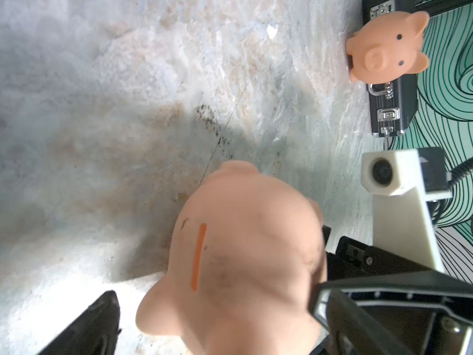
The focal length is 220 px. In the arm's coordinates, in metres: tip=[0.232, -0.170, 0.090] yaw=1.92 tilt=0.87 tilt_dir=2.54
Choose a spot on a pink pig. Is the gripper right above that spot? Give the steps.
Pink pig: pixel (383, 48)
Going straight down, the gripper lands at: (205, 287)
Error right in the picture ≈ 0.373 m
Error up in the picture ≈ 0.230 m
Picture right, in the arm's axes = (cos(yaw), sin(yaw)) = (cos(1.92), sin(1.92)) = (-0.342, 0.940)
Picture up, in the arm's axes = (-sin(yaw), cos(yaw)) = (-0.940, -0.342)
Move = error right × picture right + error up × picture up = 0.373 × (-0.342, 0.940) + 0.230 × (-0.940, -0.342) = (-0.344, 0.272) m
New position = tip + move = (0.232, -0.170) + (-0.344, 0.272) = (-0.112, 0.102) m
Length of the move = √((-0.344)² + 0.272²) = 0.439 m
Lined up (within 0.02 m)? 0.439 ≥ 0.02, so no
